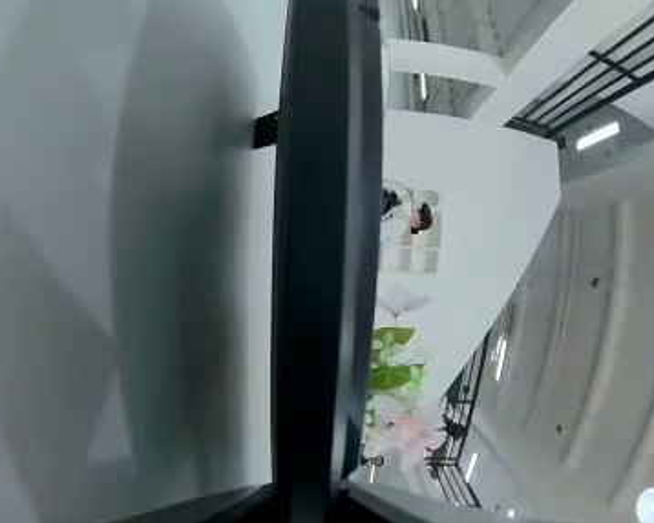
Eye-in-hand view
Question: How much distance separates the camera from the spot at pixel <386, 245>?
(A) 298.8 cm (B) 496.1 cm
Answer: A

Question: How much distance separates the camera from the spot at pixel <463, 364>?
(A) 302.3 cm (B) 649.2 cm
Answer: A

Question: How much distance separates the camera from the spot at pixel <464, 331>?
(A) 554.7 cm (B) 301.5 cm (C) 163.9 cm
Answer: B

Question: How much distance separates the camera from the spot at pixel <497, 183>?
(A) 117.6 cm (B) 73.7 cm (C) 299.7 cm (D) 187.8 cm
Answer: C

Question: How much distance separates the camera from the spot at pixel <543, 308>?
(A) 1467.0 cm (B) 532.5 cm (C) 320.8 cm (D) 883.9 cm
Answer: B

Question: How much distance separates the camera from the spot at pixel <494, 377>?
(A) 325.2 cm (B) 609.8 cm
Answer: B

